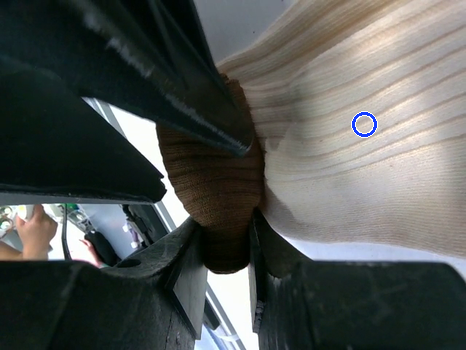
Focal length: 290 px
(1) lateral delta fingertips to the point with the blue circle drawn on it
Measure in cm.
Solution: right 4.6 cm
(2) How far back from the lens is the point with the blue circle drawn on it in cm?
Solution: around 9.3 cm
